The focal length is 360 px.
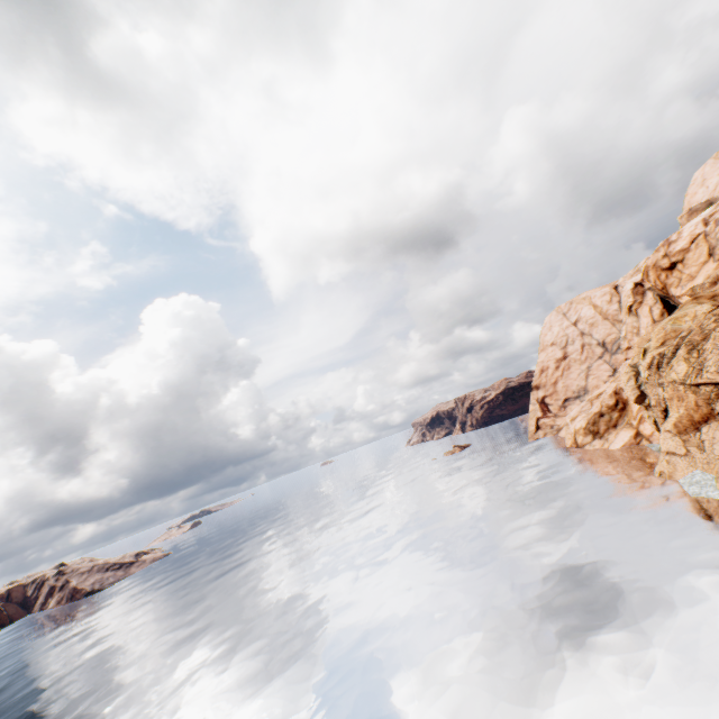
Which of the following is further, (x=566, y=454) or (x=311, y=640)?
(x=566, y=454)

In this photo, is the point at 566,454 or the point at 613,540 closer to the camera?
the point at 613,540

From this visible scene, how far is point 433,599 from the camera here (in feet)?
99.6

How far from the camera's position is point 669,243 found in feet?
172

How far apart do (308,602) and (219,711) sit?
46.3 ft

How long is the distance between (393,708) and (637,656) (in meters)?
13.1

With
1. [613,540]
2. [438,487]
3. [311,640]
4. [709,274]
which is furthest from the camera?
[438,487]

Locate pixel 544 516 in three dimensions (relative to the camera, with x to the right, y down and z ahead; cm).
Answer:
(1987, 1685, 3866)

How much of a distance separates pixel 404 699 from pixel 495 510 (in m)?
29.1

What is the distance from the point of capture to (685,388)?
1415 inches

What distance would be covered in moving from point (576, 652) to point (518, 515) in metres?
23.2

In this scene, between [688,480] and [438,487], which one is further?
[438,487]

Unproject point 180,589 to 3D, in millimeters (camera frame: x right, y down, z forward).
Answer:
(-33800, 43336, 67812)

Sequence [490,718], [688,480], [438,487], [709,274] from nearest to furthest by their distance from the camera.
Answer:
[490,718] < [688,480] < [709,274] < [438,487]

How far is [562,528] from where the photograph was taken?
34.2m

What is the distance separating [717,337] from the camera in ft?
114

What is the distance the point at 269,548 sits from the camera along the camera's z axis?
242 ft

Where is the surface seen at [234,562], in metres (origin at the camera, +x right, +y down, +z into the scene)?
(-25.59, 41.42, 73.44)

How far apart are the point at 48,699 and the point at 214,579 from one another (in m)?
27.1

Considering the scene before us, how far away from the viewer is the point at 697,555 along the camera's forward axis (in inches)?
924

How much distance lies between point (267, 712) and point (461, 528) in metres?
27.6

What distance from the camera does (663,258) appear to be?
2089 inches

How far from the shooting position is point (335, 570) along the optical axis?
4638cm
